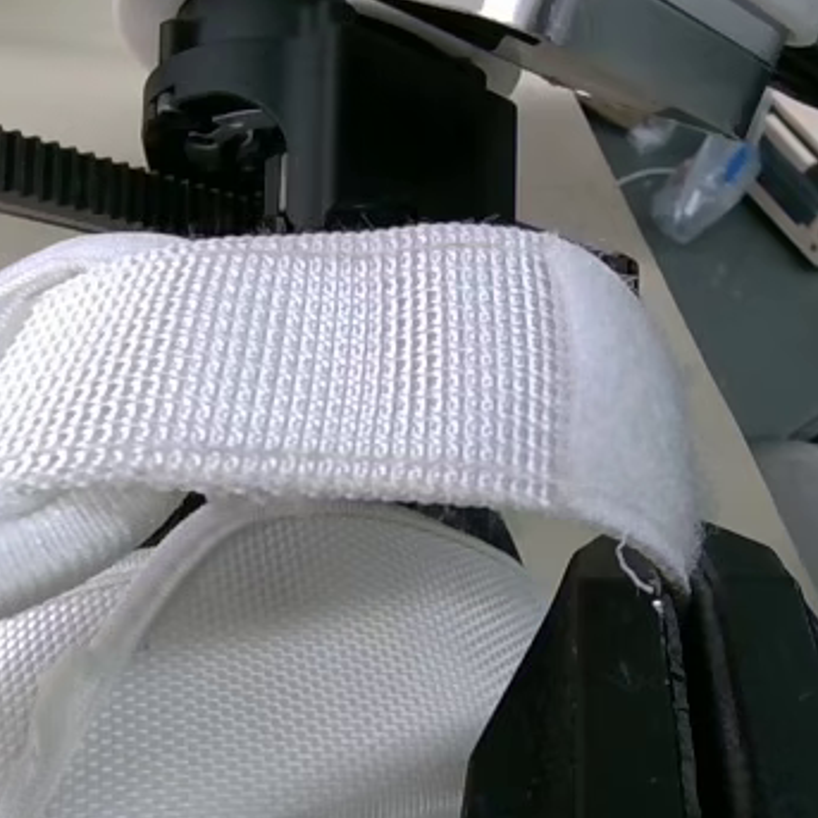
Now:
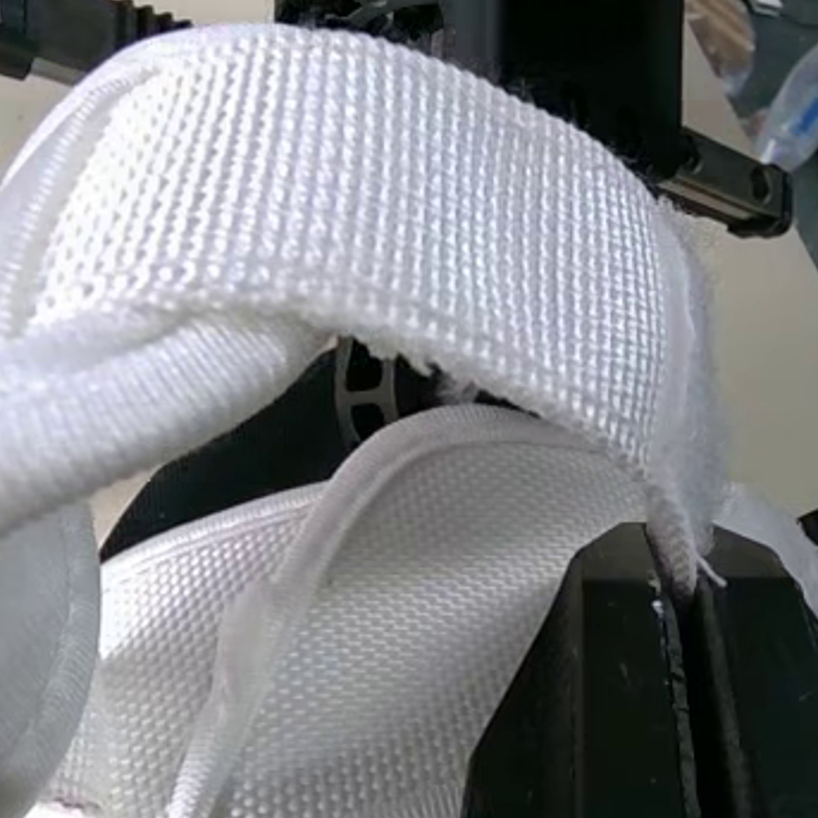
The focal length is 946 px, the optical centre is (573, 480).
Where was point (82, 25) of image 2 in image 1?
out of view
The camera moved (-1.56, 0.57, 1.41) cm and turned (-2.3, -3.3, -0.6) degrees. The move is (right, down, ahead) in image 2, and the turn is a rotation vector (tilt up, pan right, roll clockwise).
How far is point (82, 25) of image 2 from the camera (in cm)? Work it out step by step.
In image 1: out of view, so can't triangulate
Depth by eye ≈ 11.6 cm
